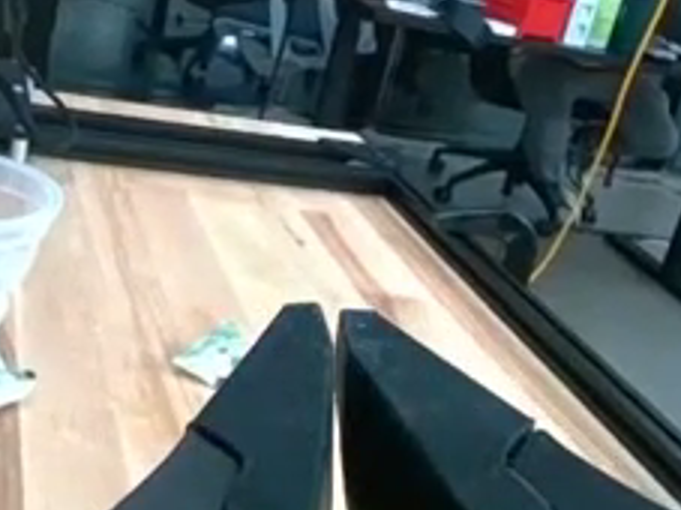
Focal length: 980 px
Prompt: Which one's nearer, the surface at (x=265, y=286) or the surface at (x=10, y=421)? Reply in plain English.
Response: Should be the surface at (x=10, y=421).

Prompt: Given 39 centimeters, is the surface at (x=115, y=130) nearer the camera than that? (Y/N)
Response: N

Prompt: What's the camera depth reading for the surface at (x=640, y=445)? Roughly is fine. Reply in plain English.
Response: The camera is 53 centimeters from the surface at (x=640, y=445).

Prompt: Any idea how far the surface at (x=265, y=286) is from the surface at (x=91, y=67)? Roughly is fine. Reply in plain English.
Response: Around 275 centimeters, point to point.

Prompt: what depth is the surface at (x=601, y=16) at
Roughly is fine. Reply in plain English.
Response: About 247 centimeters from the camera.

Prompt: What's the distance from my viewpoint to the surface at (x=427, y=373)? Roughly is fine. Reply in plain English.
Response: 9 centimeters or so.

Prompt: Next, the distance between the surface at (x=427, y=373) and the surface at (x=601, y=16). Roughly is fine. Reply in plain English.
Response: About 254 centimeters.

